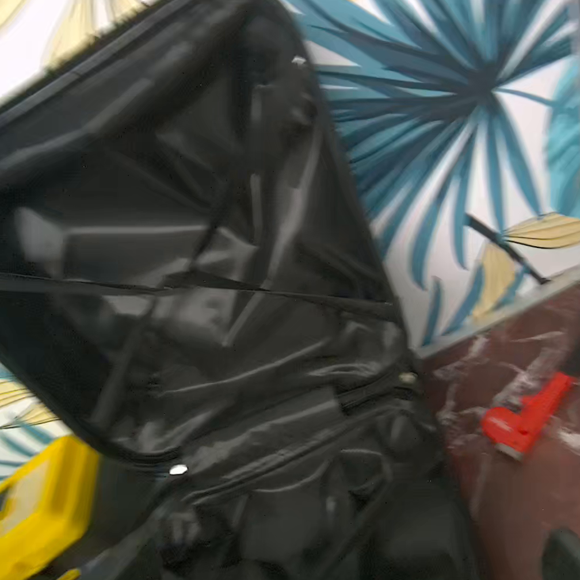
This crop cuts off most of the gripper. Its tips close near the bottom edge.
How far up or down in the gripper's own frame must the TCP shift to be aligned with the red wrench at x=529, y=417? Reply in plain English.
Move 196 mm down.
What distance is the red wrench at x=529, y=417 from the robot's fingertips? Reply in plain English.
407 mm, roughly.
